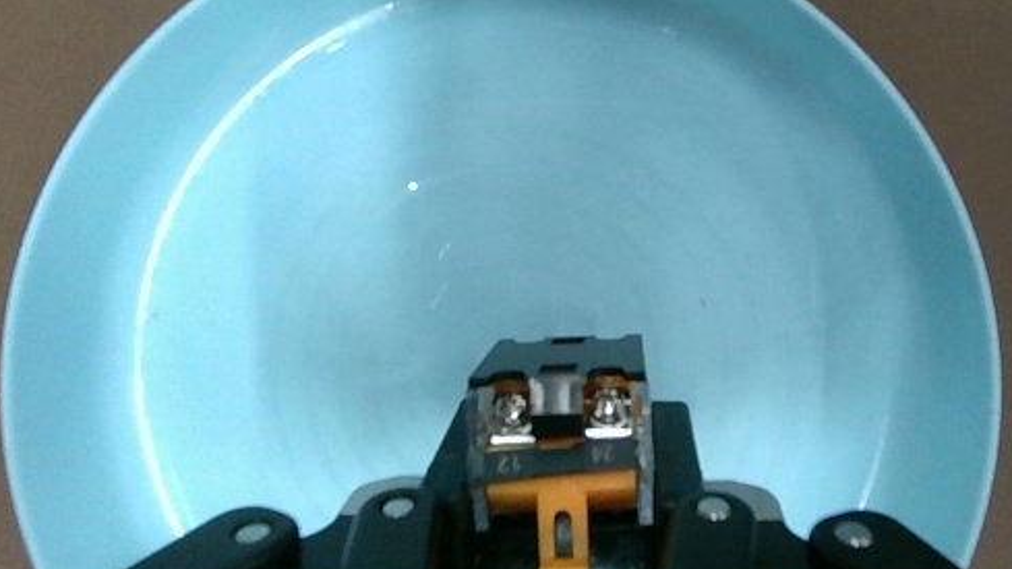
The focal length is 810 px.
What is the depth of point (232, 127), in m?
0.160
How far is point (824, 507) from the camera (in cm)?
16.5
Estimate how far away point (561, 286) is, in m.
0.165
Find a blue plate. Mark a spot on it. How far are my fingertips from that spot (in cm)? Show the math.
Where the fingertips would meet: at (572, 473), depth ≈ 16.4 cm
Blue plate: at (458, 125), depth ≈ 16.2 cm
Ahead = object depth − fingertip depth = 16.2 − 16.4 = -0.2 cm
Right of the fingertips ≈ -2.3 cm
Down from the fingertips ≈ -7.1 cm
Total distance = √(ahead² + right² + down²) = √((-0.2)² + (-2.3)² + (-7.1)²) = 7.5 cm
